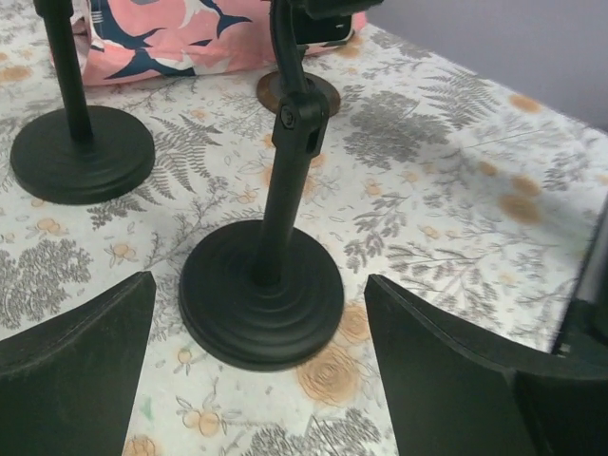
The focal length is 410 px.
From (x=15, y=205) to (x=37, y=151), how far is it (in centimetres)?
4.7

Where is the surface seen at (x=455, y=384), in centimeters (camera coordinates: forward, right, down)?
(8.5, 3.0, 3.2)

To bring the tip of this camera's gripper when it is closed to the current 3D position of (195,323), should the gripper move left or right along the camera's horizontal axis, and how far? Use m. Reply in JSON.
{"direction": "left", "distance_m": 0.051}

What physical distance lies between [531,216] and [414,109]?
17.5 cm

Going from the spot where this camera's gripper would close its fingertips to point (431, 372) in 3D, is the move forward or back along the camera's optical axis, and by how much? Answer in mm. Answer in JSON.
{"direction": "back", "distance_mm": 52}

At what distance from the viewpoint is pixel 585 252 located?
0.381 m

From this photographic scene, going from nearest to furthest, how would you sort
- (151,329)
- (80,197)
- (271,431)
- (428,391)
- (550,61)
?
(428,391)
(271,431)
(151,329)
(80,197)
(550,61)

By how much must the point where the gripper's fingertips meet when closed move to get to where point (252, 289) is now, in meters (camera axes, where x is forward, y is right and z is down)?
(0.115, -0.018, 0.019)

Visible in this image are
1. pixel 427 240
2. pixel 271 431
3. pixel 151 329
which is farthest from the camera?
pixel 427 240

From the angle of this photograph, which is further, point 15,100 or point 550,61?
point 550,61

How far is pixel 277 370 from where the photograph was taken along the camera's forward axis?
248 millimetres

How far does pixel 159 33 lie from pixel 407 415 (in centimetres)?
43.0

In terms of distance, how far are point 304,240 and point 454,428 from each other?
22.3 cm

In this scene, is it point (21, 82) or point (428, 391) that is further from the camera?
point (21, 82)

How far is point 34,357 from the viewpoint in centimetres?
7.2

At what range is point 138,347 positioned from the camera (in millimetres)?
126

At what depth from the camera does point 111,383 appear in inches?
4.12

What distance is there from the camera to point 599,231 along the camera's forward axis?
40.1cm

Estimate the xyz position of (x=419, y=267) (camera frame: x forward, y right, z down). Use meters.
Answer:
(0.328, 0.089, 0.031)

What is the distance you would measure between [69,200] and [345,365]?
232mm

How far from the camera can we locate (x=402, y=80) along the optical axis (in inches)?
20.78

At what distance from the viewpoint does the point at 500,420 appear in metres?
0.069

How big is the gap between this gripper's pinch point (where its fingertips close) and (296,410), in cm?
12.3

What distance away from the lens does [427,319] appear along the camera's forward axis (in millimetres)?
103

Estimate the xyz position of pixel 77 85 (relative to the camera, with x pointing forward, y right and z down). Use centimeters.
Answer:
(28.2, -16.4, -10.3)

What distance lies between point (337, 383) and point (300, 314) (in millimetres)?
47

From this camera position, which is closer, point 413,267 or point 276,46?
point 276,46
